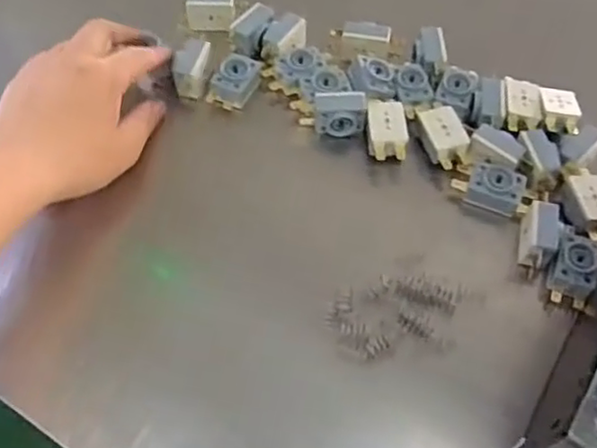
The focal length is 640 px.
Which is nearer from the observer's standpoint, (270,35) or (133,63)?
(133,63)

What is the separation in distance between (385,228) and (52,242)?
0.23 meters

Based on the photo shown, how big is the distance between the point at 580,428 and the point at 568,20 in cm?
41.5

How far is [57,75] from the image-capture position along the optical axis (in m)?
0.41

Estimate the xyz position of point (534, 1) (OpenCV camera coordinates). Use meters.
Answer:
(0.223, -0.210, 0.595)

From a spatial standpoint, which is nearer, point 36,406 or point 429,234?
point 36,406

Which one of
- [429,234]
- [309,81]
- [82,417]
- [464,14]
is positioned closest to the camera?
[82,417]

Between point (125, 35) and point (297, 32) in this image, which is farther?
point (297, 32)

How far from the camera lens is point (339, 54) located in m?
0.51

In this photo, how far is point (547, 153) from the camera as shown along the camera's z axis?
1.467 feet

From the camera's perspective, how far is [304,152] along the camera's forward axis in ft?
1.60

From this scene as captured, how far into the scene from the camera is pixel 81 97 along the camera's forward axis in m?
0.41

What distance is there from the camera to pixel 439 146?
0.46 metres

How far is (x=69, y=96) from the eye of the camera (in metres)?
0.40

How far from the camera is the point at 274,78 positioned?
508 mm

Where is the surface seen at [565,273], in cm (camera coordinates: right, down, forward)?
(17.3, 3.2, 40.7)

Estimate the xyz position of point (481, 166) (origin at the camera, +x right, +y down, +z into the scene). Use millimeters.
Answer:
(130, -40, 447)

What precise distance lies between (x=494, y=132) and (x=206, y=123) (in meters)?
0.22

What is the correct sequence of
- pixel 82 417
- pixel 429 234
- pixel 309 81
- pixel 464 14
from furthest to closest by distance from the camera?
pixel 464 14, pixel 309 81, pixel 429 234, pixel 82 417

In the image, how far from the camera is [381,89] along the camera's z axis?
19.13 inches

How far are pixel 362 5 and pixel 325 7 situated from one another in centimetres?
3.7

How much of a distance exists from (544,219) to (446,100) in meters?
0.12

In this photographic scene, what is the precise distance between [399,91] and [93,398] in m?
0.30
